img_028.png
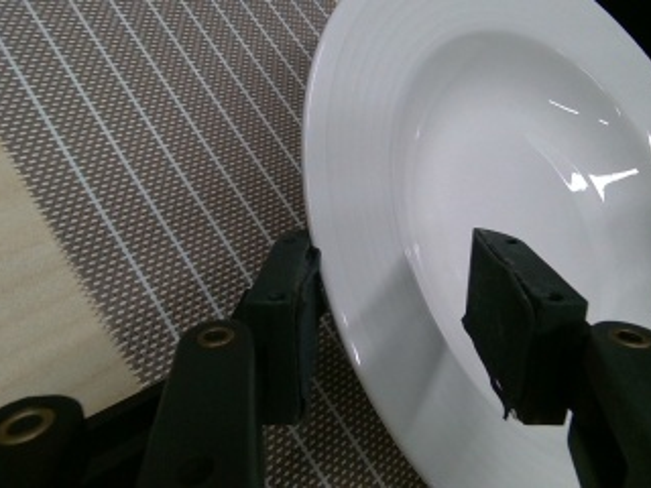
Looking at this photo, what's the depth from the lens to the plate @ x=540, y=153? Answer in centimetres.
19
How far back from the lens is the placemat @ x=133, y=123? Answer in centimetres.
14
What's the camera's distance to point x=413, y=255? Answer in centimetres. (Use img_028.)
14
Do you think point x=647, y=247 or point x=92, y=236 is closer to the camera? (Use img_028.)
point x=92, y=236
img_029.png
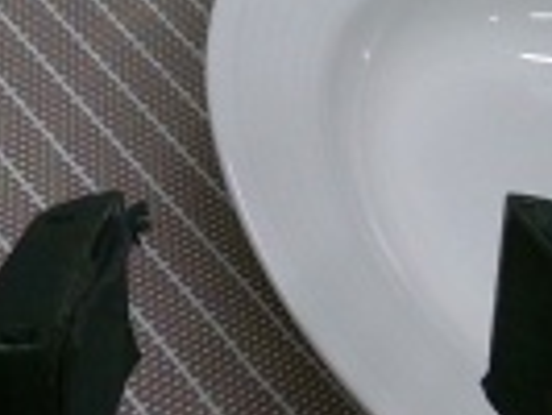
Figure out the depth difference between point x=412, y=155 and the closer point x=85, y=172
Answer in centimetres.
3
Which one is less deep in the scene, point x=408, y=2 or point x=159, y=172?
point x=159, y=172
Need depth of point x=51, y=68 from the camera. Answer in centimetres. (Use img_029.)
22
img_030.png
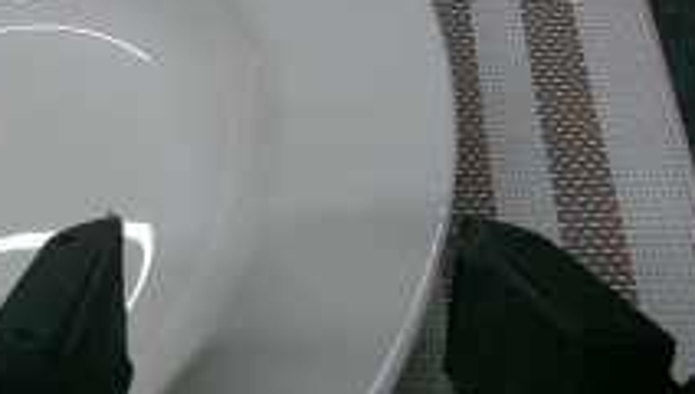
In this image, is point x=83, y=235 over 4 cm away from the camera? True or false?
true
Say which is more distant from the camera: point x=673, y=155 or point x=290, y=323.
point x=673, y=155
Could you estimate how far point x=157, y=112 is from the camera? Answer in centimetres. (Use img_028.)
15
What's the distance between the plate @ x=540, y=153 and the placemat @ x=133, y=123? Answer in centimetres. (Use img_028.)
16
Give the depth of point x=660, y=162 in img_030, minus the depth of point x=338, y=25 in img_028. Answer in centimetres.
3
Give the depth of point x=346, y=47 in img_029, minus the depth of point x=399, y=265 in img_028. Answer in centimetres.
13
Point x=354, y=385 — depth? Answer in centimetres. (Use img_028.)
13
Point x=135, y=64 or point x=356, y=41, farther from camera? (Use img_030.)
point x=135, y=64
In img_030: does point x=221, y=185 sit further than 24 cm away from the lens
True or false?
false
